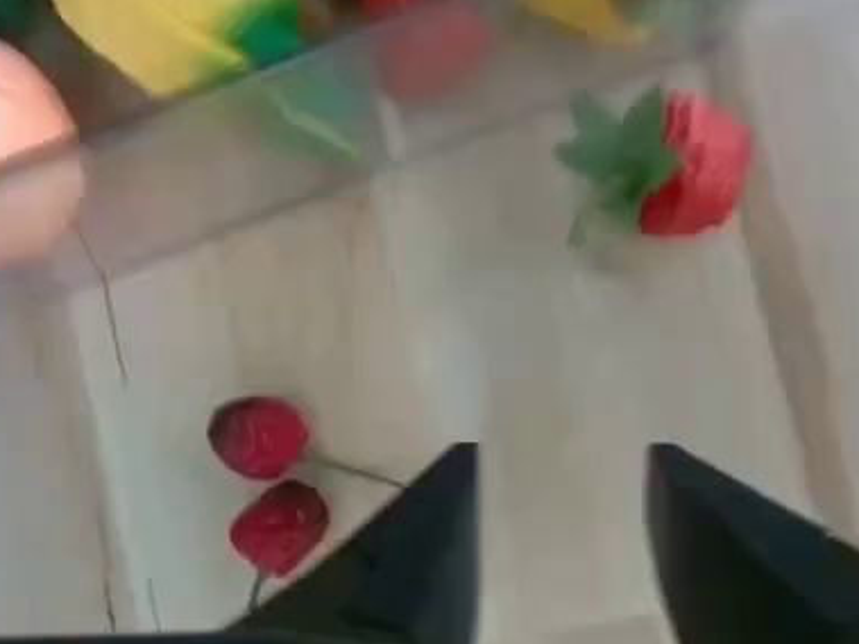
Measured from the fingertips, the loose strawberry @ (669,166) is 9 cm away.
